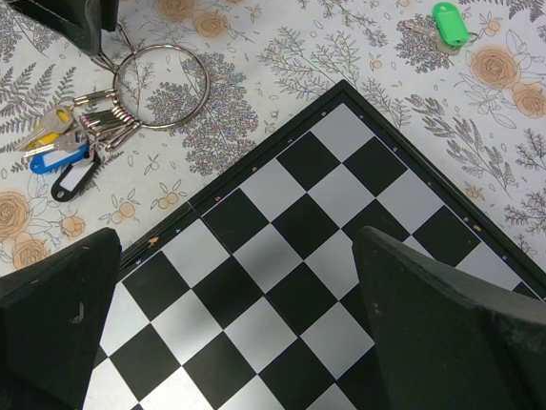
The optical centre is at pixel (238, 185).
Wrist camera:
Q: position of the green-headed key wrt camera, x right, y up, z forward, units m?
A: 0.189, 0.132, 0.356
